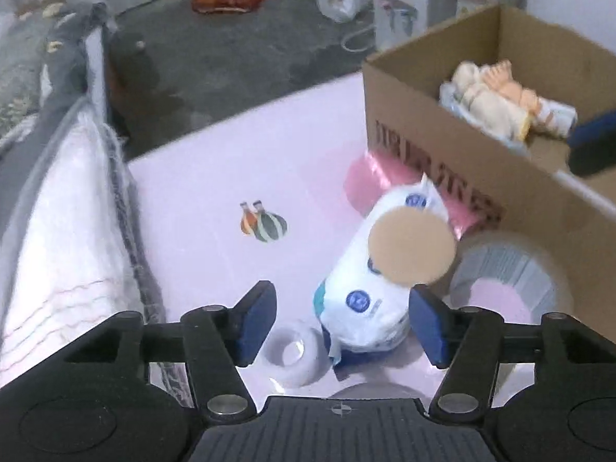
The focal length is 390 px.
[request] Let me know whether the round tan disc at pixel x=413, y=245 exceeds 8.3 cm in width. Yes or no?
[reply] No
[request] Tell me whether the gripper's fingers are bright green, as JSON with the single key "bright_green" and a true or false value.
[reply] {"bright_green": false}
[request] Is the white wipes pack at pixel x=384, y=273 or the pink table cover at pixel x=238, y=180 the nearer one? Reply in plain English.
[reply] The white wipes pack is in front.
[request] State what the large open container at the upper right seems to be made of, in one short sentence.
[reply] It seems to be made of brown cardboard.
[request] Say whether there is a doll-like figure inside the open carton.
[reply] Yes, there is.
